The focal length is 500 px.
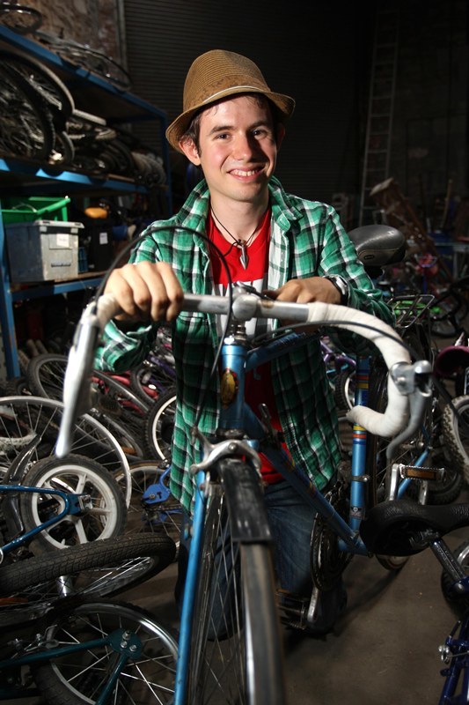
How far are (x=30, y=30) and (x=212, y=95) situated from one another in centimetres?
252

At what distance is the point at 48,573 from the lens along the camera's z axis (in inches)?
54.6

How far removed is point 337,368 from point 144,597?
7.10 ft

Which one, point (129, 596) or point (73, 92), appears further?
point (73, 92)

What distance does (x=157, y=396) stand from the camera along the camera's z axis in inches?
137

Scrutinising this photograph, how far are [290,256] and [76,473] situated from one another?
1366mm

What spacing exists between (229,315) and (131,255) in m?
0.55

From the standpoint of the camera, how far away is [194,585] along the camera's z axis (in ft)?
3.09

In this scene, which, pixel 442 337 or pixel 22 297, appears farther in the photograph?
pixel 442 337

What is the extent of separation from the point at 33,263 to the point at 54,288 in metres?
0.35

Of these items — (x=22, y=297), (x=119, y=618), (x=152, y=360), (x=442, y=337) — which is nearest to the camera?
(x=119, y=618)

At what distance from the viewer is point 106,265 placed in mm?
3854

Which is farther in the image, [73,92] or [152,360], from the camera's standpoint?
[73,92]

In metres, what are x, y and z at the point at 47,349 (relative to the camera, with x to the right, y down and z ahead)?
(-1.43, -0.02, 3.78)

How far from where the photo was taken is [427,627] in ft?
6.03

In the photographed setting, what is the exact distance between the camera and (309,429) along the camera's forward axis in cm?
145

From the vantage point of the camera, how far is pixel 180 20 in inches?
280

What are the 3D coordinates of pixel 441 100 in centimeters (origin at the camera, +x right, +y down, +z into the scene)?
(374, -454, 898)

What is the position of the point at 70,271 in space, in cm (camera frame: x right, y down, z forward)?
(-108, -53, 328)

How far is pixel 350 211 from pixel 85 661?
29.1 ft

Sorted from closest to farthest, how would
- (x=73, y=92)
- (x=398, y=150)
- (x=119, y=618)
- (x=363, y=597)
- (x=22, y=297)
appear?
(x=119, y=618), (x=363, y=597), (x=22, y=297), (x=73, y=92), (x=398, y=150)

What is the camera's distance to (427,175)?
30.7 ft

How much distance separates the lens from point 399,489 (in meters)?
1.86
